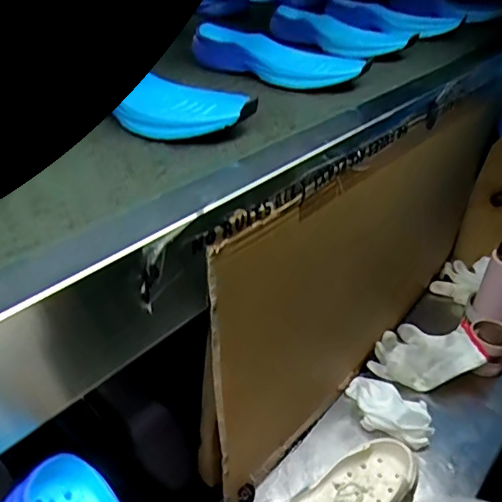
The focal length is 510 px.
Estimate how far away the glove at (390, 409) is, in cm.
72.8
